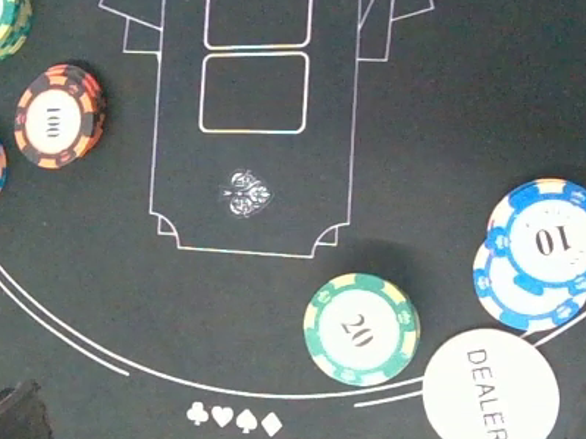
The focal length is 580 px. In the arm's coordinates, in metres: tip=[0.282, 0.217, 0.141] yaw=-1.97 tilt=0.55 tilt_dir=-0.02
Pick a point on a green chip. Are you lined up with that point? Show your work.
Green chip: at (360, 320)
Going straight down, the gripper lands at: (376, 327)
Offset right in the picture ≈ -0.006 m
Offset up in the picture ≈ 0.002 m
Picture right, in the arm's axes = (cos(yaw), sin(yaw)) = (cos(-1.97), sin(-1.97)) = (-0.389, -0.921)
Picture up, in the arm's axes = (-sin(yaw), cos(yaw)) = (0.921, -0.389)
Move = offset right × picture right + offset up × picture up = -0.006 × (-0.389, -0.921) + 0.002 × (0.921, -0.389) = (0.004, 0.005) m
Goal = tip + move = (0.282, 0.217) + (0.004, 0.005) = (0.286, 0.222) m
Distance to move = √(0.004² + 0.005²) = 0.006 m
Lined up (within 0.02 m)? 0.006 < 0.02, so yes
